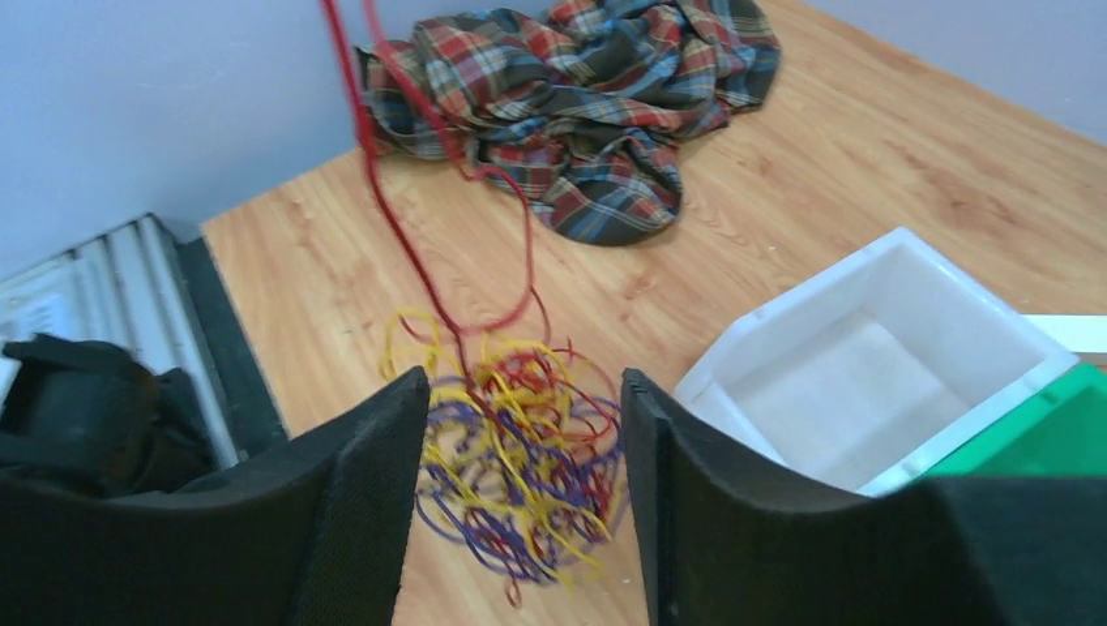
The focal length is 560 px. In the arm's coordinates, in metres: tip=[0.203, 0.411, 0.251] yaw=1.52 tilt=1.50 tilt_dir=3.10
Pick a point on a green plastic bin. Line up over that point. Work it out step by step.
Green plastic bin: pixel (1047, 440)
Going straight down, the gripper lands at: (571, 571)
Gap right in the picture ~ 0.287 m
Gap up in the picture ~ 0.063 m
Picture right, in the arm's axes = (cos(yaw), sin(yaw)) = (cos(1.52), sin(1.52)) = (0.051, 0.999)
Picture up, in the arm's axes = (-sin(yaw), cos(yaw)) = (-0.999, 0.051)
Move = gap right * picture right + gap up * picture up = 0.287 * (0.051, 0.999) + 0.063 * (-0.999, 0.051) = (-0.048, 0.290) m
New position = tip + move = (0.203, 0.411) + (-0.048, 0.290) = (0.155, 0.701) m
Length of the move = sqrt((-0.048)**2 + 0.290**2) = 0.294 m
Lined up before moving (within 0.02 m)? 0.294 >= 0.02, so no
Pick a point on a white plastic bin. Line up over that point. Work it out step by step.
White plastic bin: pixel (859, 377)
Going straight down, the gripper lands at: (571, 571)
Gap right in the picture ~ 0.205 m
Gap up in the picture ~ 0.122 m
Picture right, in the arm's axes = (cos(yaw), sin(yaw)) = (cos(1.52), sin(1.52)) = (0.051, 0.999)
Picture up, in the arm's axes = (-sin(yaw), cos(yaw)) = (-0.999, 0.051)
Move = gap right * picture right + gap up * picture up = 0.205 * (0.051, 0.999) + 0.122 * (-0.999, 0.051) = (-0.111, 0.211) m
New position = tip + move = (0.203, 0.411) + (-0.111, 0.211) = (0.092, 0.622) m
Length of the move = sqrt((-0.111)**2 + 0.211**2) = 0.238 m
Lined up before moving (within 0.02 m)? 0.238 >= 0.02, so no
